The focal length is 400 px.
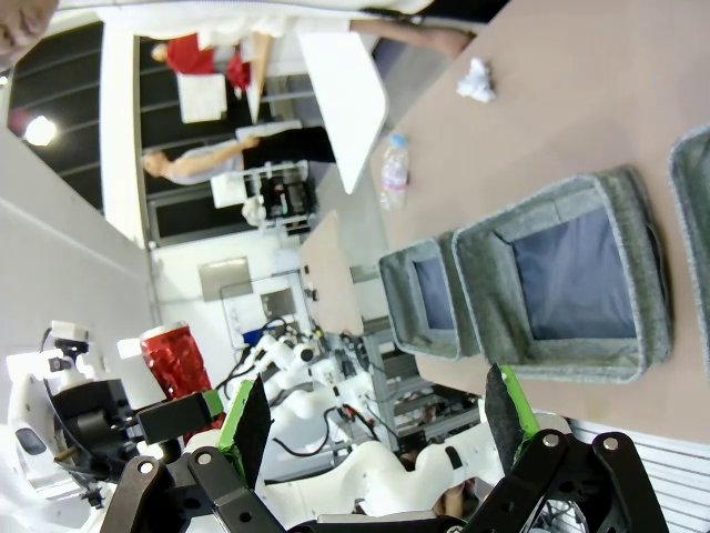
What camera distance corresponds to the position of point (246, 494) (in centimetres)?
8.5

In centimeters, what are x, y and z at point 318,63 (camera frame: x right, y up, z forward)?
(-14.9, 97.2, 168.3)

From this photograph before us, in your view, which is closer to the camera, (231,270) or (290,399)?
(290,399)

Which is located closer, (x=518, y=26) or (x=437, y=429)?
(x=518, y=26)

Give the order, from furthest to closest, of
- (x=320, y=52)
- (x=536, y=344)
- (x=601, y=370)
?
(x=320, y=52) → (x=536, y=344) → (x=601, y=370)

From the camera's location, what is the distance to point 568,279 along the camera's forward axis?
0.487 metres

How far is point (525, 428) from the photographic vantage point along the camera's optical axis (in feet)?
0.334

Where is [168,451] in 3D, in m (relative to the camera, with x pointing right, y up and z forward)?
(-0.150, -0.143, 0.288)

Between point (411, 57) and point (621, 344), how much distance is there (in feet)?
7.558

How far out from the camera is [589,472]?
8.5 cm

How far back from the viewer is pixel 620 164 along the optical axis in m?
0.373

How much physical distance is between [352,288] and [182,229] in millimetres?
4666

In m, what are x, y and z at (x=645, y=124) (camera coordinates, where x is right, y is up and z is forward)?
(0.308, 0.159, 0.325)

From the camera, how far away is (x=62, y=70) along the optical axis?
417.3cm

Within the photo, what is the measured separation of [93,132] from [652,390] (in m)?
6.106

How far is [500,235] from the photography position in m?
0.593

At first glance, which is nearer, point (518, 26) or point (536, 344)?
point (518, 26)

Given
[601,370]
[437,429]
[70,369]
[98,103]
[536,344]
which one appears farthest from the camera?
[98,103]

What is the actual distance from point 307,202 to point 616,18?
507.0cm

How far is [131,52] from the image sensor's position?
4.778 metres

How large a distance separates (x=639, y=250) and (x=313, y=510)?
729mm

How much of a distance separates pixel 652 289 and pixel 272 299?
5.776m

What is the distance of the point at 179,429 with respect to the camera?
0.275 metres
